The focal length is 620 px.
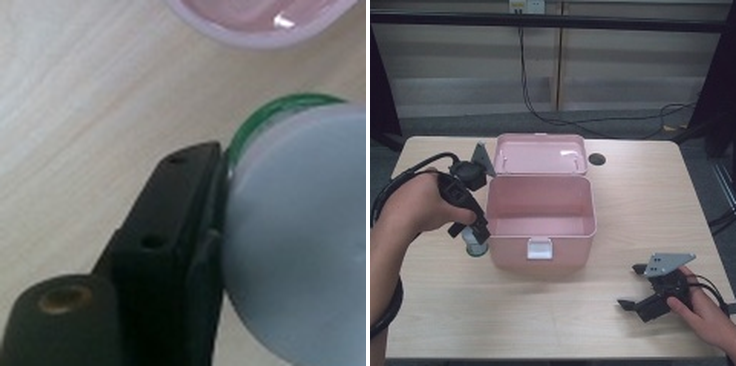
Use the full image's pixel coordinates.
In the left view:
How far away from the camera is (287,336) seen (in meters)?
0.094

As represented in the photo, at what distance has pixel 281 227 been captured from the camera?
9.0 cm

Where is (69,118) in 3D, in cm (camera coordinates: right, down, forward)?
(-4.6, -2.7, 26.9)

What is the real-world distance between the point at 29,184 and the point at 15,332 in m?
0.214

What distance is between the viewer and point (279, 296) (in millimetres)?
92

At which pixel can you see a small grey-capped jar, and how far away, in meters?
[347, 239], 0.089 meters

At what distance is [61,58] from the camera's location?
26.3 centimetres

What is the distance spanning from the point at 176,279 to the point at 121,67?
199 mm

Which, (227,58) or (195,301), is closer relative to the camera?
(195,301)

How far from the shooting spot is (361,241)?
0.089 m

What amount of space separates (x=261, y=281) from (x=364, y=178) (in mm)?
22

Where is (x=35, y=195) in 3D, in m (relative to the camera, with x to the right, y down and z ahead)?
(-0.061, 0.005, 0.277)

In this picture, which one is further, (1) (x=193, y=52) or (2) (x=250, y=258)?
(1) (x=193, y=52)

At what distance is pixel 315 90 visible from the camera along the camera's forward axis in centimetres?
26.4

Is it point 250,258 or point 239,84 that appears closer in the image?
point 250,258

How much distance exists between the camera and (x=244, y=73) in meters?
0.263

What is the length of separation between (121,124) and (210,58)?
0.047m

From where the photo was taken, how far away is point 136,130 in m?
0.270
